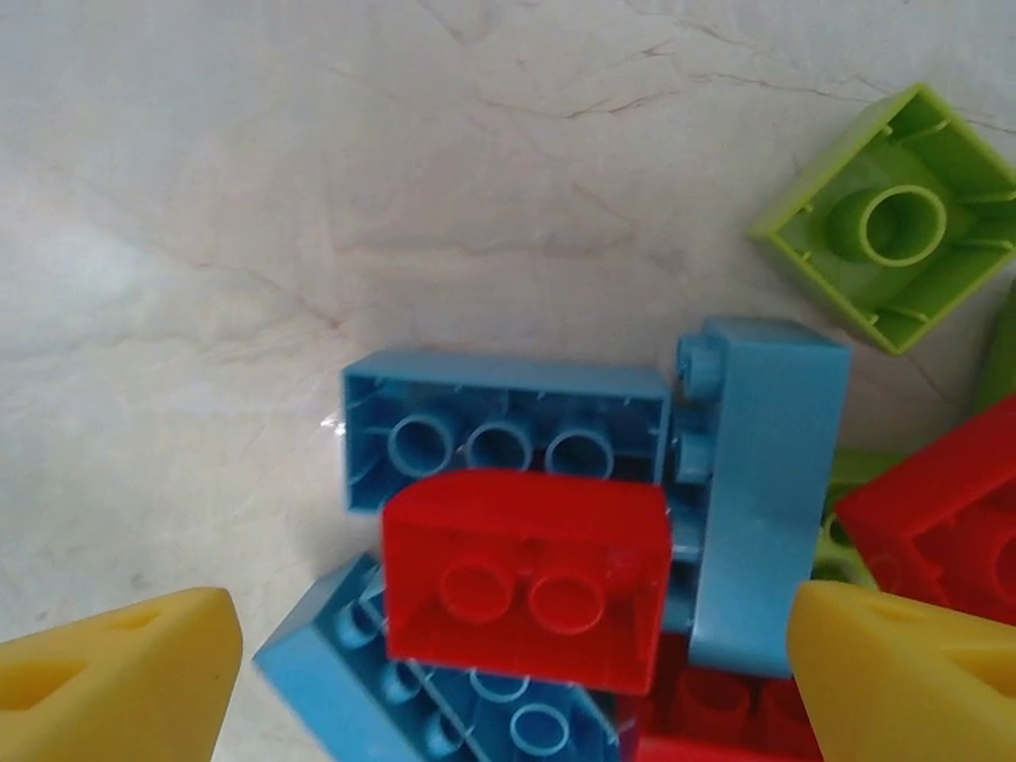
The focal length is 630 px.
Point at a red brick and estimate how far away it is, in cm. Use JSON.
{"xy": [527, 562], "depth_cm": 10.8}
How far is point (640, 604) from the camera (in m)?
0.11
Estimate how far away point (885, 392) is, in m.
0.13
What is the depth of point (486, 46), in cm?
12.7
